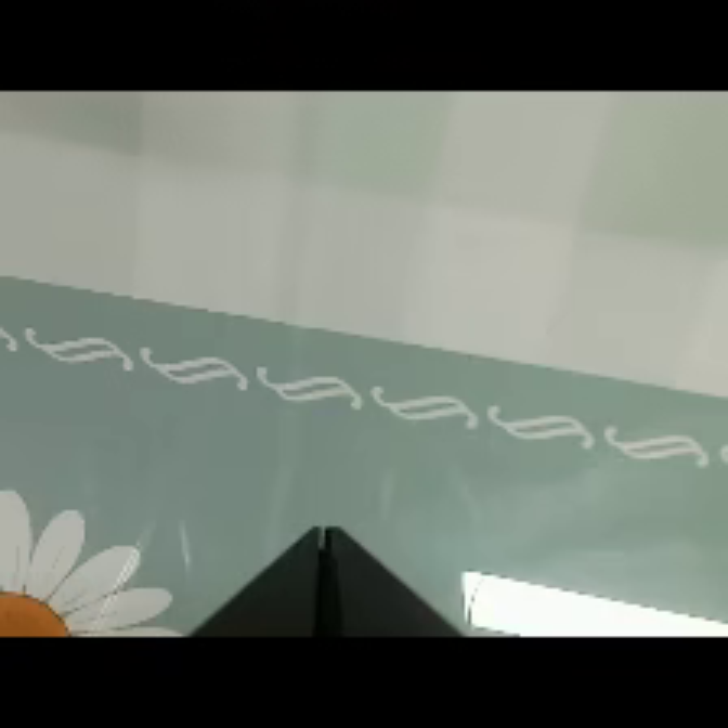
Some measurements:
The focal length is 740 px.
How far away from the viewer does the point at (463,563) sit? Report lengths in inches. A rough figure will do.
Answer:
10 in
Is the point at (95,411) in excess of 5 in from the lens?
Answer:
yes
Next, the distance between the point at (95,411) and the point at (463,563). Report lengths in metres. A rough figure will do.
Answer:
0.14 m
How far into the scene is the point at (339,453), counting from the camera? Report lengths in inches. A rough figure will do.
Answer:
10 in
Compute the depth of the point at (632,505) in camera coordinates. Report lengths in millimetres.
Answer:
253 mm
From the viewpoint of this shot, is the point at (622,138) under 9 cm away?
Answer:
no
